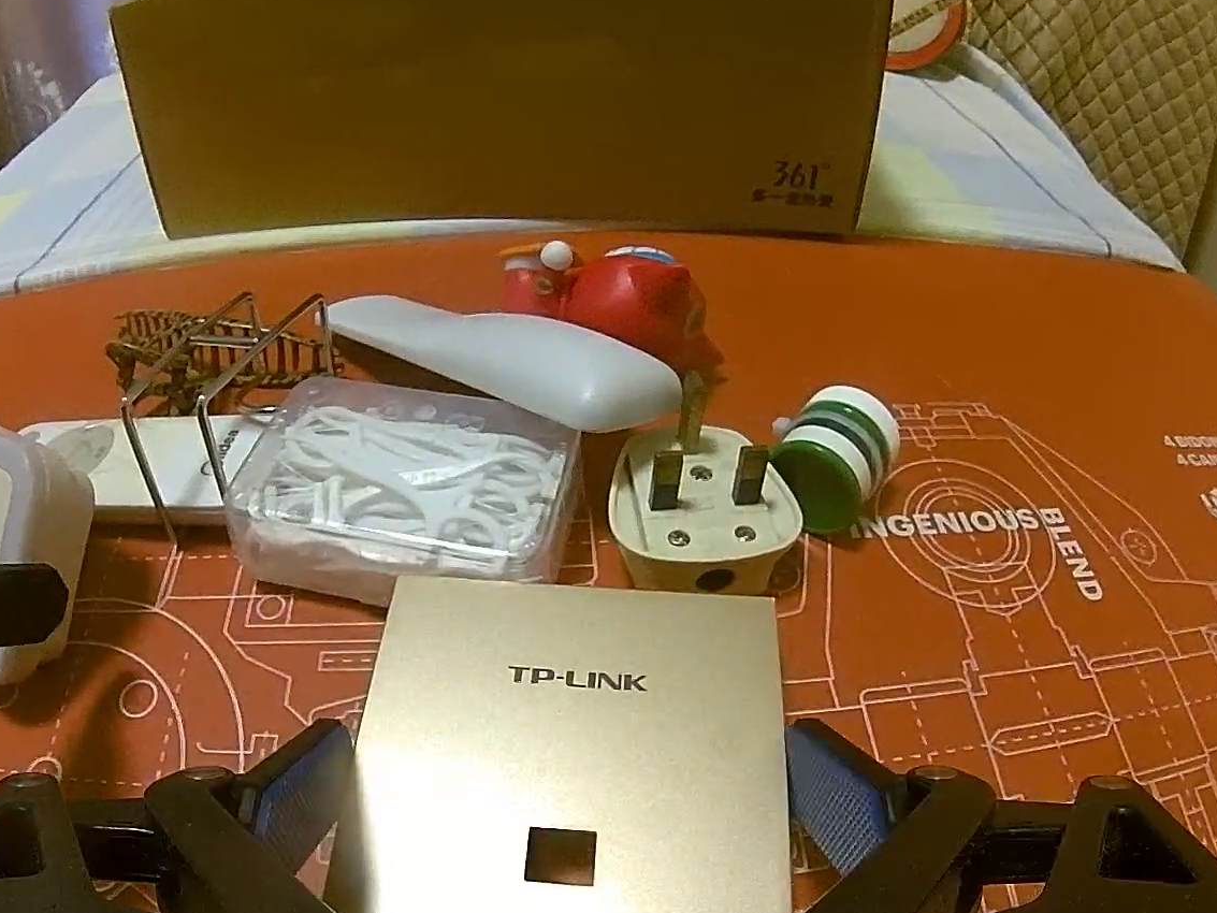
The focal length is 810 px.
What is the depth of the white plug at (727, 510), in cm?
20.6
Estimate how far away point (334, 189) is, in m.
0.327
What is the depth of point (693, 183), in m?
0.321
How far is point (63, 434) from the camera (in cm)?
22.9
